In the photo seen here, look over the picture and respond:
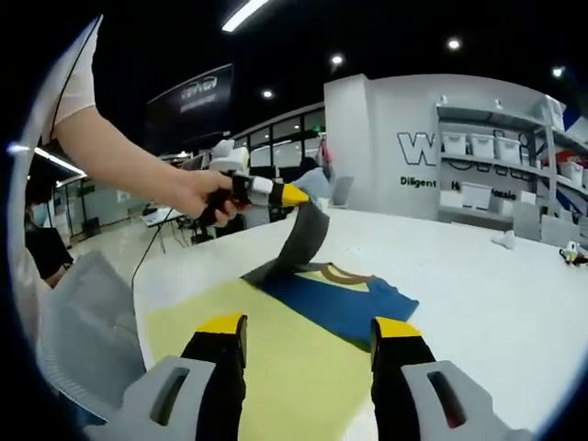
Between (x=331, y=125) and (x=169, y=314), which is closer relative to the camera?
(x=169, y=314)

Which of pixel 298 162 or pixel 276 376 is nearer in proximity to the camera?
pixel 276 376

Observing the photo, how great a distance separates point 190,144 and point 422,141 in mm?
2624

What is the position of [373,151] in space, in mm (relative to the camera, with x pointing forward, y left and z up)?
(2489, -971, 1120)

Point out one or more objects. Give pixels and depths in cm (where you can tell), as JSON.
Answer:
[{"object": "white bench", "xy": [478, 303]}, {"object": "yellow template", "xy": [276, 344], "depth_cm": 24.8}, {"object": "blue garment", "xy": [344, 308], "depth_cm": 32.2}]

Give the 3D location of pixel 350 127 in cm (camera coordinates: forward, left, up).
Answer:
(247.7, -65.5, 148.1)

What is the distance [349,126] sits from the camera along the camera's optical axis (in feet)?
8.163

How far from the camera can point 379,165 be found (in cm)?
256.6

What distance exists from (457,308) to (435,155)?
2.524 meters

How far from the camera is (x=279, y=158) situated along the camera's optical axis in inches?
178.94

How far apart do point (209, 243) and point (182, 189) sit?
0.499m

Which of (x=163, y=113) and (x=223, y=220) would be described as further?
(x=163, y=113)

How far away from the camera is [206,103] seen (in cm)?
63.0

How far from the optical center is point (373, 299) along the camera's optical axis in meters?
0.336

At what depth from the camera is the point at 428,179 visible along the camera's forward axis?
2162 millimetres

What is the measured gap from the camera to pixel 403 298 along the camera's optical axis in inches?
12.85

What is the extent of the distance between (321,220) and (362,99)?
272.0 cm

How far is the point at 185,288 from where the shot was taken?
0.384m
